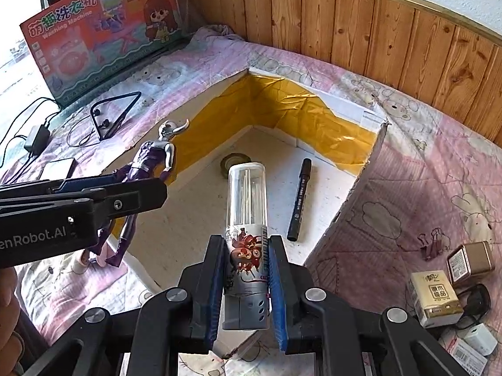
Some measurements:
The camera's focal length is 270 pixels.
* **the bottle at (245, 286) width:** 1.7cm
